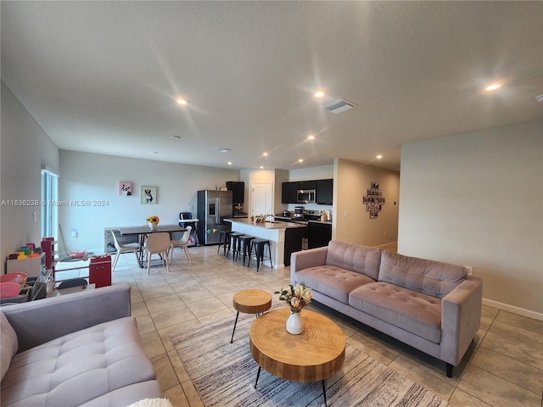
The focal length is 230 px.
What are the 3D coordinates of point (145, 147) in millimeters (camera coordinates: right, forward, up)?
(-2736, 4973, 1225)

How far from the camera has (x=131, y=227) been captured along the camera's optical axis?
548cm

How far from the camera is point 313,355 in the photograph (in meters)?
1.63

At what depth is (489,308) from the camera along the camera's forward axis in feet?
11.1

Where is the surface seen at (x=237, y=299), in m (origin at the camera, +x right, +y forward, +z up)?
(-0.35, 2.40, -1.01)

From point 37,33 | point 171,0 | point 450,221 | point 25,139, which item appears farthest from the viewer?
point 450,221

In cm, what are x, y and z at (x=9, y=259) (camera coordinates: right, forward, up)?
(-282, 246, -60)

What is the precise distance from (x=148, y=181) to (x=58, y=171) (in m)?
1.98

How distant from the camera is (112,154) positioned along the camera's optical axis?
612 cm

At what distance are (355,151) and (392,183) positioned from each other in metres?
3.59

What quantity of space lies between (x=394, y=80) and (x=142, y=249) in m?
5.69

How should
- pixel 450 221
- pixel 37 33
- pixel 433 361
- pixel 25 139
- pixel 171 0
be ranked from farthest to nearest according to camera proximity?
pixel 450 221 → pixel 25 139 → pixel 433 361 → pixel 37 33 → pixel 171 0

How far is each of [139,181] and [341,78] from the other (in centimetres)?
648

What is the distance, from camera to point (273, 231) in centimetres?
509

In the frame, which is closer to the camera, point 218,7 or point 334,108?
point 218,7

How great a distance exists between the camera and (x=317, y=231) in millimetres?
6574

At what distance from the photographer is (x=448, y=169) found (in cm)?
376

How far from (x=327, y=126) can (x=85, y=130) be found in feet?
13.1

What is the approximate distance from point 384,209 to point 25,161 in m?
8.31

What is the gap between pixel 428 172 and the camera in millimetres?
3994

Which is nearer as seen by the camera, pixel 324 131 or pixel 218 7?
pixel 218 7

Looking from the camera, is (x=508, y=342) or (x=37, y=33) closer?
(x=37, y=33)

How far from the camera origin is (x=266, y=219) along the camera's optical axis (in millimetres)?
7859
